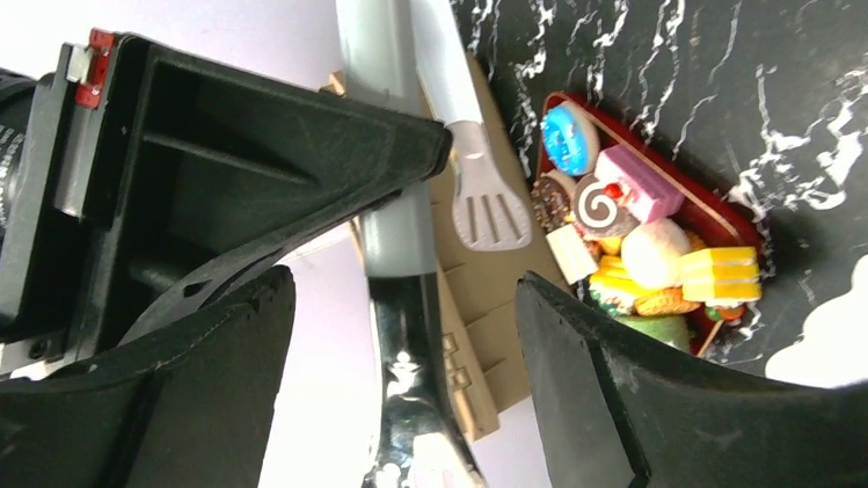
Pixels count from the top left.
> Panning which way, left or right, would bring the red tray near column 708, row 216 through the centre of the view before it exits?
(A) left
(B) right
B
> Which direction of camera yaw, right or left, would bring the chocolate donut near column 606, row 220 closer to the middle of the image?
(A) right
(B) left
A
